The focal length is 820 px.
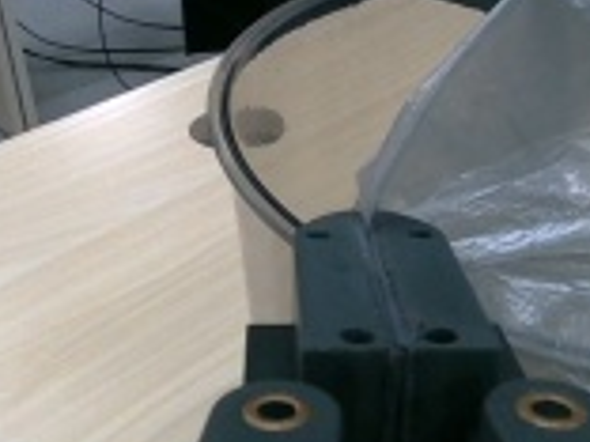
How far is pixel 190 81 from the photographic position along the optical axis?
538 millimetres

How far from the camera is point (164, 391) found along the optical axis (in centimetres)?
31.3

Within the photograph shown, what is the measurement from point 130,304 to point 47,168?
0.432 ft

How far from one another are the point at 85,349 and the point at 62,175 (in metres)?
0.142

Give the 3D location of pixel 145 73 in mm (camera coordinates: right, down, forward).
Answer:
(-355, -350, 1956)

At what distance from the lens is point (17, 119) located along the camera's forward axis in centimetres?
175.9

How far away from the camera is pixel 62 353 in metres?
0.331

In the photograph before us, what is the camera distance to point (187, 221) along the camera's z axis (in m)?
0.407

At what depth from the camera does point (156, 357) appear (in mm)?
329

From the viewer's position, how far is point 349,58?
221 mm

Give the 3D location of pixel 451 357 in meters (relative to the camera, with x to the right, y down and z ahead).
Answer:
(0.015, 0.013, 0.081)

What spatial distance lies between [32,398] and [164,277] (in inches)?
3.28

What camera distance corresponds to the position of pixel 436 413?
82 millimetres

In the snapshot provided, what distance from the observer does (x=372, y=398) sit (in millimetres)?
82

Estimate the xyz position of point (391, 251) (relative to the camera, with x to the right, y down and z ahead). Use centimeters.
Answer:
(1.3, 0.4, 10.7)

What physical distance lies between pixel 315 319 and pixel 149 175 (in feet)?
1.205
